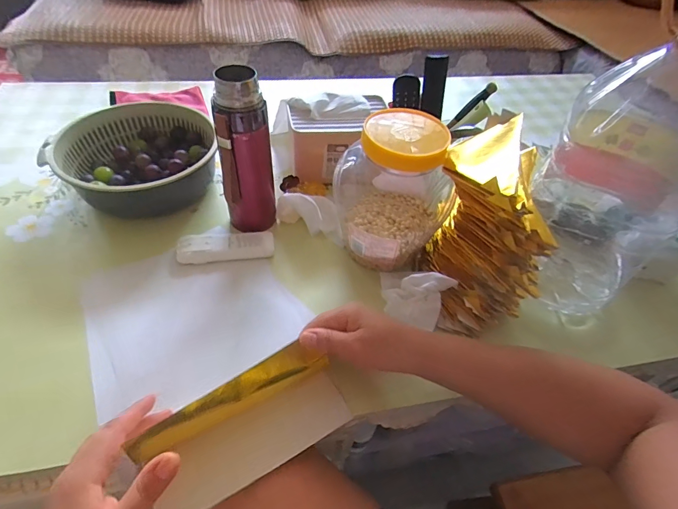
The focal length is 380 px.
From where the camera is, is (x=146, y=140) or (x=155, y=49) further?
(x=155, y=49)

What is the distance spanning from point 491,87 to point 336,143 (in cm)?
23.4

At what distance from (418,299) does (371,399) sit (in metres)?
0.134

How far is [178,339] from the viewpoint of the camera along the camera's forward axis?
0.436 metres

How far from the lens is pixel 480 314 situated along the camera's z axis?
452mm

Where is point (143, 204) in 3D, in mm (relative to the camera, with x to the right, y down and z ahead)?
(-293, -74, 571)

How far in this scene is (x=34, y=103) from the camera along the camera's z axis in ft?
2.382

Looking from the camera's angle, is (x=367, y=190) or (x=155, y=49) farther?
(x=155, y=49)

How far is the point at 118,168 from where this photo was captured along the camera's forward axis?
606mm

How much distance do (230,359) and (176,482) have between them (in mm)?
128

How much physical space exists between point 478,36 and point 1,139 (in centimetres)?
138.6

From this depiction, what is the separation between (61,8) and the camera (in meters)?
1.228

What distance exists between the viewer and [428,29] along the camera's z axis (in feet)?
4.358

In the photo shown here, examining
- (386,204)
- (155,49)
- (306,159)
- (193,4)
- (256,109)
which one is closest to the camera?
(256,109)

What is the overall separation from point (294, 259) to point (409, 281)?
16.1cm

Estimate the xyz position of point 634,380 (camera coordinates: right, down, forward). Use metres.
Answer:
(0.265, 0.114, 0.342)

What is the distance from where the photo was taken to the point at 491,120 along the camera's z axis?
46.9cm

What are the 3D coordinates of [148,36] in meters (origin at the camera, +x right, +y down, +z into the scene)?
(-0.575, -0.655, 1.147)

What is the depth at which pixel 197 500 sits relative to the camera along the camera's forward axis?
320mm

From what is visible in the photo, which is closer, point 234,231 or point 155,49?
point 234,231

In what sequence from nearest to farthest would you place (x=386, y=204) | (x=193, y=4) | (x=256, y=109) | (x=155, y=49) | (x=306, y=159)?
(x=256, y=109) → (x=386, y=204) → (x=306, y=159) → (x=155, y=49) → (x=193, y=4)

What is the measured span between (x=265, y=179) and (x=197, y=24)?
3.184 ft

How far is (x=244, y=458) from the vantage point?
348 mm
